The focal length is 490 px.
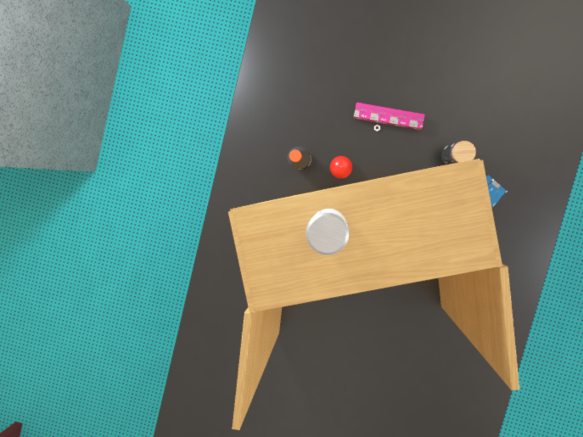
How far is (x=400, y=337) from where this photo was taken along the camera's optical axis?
1.478 meters

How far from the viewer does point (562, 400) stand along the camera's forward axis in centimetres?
217.0

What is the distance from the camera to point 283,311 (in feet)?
4.947

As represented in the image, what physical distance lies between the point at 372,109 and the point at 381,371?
0.786 m

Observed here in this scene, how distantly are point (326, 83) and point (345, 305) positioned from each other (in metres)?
0.671

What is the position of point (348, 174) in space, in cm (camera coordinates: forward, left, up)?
(141.8, -16.6, 12.8)

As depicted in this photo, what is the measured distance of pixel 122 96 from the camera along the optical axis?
2273 mm

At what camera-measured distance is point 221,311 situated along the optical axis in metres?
1.527

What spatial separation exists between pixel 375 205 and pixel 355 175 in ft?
1.998

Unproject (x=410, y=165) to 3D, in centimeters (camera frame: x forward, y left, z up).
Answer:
(144.1, -35.3, 15.6)

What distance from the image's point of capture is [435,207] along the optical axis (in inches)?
33.47

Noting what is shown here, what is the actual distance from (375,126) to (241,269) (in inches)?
28.97

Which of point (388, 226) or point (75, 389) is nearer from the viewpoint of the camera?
point (388, 226)

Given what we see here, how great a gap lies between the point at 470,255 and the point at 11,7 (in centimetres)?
153.7

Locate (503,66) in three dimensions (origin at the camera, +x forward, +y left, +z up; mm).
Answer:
(1396, -614, 440)

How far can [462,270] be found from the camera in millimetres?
853

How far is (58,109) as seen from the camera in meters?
1.900

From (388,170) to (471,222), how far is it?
0.621m

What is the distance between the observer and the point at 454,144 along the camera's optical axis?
1.305m
